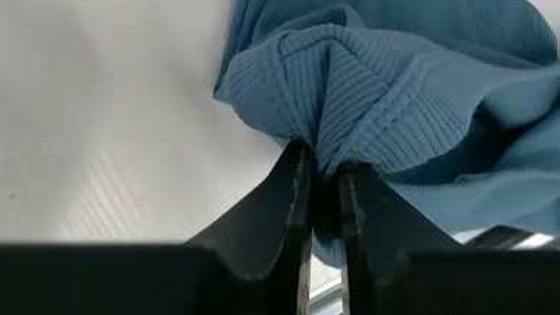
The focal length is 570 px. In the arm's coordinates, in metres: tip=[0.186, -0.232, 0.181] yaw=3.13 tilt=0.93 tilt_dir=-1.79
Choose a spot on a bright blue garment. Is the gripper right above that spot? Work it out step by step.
Bright blue garment: pixel (438, 117)
Where the gripper would land: (330, 151)
Gap right in the image ≈ 0.028 m
Gap up in the image ≈ 0.009 m
Image right, in the arm's axes = (cos(yaw), sin(yaw)) = (cos(3.13), sin(3.13)) = (-1.000, 0.012)
Image up, in the arm's axes = (-sin(yaw), cos(yaw)) = (-0.012, -1.000)
Move = gap right × image right + gap up × image up = 0.028 × (-1.000, 0.012) + 0.009 × (-0.012, -1.000) = (-0.028, -0.009) m
New position = tip + move = (0.186, -0.232) + (-0.028, -0.009) = (0.158, -0.241) m
Distance to move = √((-0.028)² + (-0.009)²) = 0.029 m
Lined up (within 0.02 m)? 0.029 ≥ 0.02, so no
